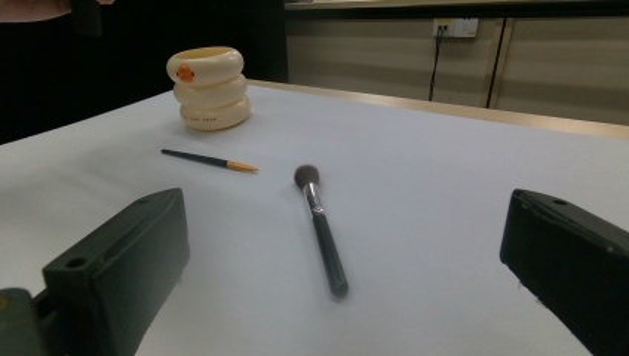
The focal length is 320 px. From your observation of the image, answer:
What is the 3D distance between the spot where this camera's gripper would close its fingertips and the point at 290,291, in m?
0.12

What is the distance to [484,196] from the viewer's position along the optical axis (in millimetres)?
278

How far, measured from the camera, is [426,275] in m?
0.21

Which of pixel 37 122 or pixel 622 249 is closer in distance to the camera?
pixel 622 249

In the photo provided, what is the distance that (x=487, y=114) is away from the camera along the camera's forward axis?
0.48 meters

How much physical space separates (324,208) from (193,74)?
0.25 m

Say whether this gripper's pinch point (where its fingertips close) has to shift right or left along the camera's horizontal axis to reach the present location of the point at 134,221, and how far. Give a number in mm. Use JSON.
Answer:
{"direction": "left", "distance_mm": 47}

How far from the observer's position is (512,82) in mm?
1332

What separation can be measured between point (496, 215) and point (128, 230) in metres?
0.27

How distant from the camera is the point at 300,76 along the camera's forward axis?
1.86 metres

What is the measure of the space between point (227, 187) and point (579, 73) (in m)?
1.45

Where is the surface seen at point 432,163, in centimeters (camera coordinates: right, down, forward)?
(12.2, -1.4, 33.2)

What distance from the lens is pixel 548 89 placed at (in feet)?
4.19

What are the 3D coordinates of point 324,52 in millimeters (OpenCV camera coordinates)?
(54, -662, 1708)

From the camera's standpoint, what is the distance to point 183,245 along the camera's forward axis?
84mm

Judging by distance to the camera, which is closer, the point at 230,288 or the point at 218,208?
the point at 230,288

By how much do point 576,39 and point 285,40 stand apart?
1123 mm

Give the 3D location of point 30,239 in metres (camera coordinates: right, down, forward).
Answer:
(-0.249, 0.055, 0.280)

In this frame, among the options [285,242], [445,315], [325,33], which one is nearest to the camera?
[445,315]

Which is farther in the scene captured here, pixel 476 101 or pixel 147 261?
pixel 476 101

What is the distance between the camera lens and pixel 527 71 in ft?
4.22

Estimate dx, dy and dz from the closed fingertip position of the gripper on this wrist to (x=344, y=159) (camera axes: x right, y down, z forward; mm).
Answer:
(25, -26, 243)

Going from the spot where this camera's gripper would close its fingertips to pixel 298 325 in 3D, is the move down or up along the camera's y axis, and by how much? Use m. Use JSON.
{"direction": "down", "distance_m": 0.081}

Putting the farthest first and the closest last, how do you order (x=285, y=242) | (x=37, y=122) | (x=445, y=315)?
1. (x=37, y=122)
2. (x=285, y=242)
3. (x=445, y=315)

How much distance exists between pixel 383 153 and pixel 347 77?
1432 millimetres

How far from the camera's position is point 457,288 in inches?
7.94

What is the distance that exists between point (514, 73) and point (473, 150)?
1231mm
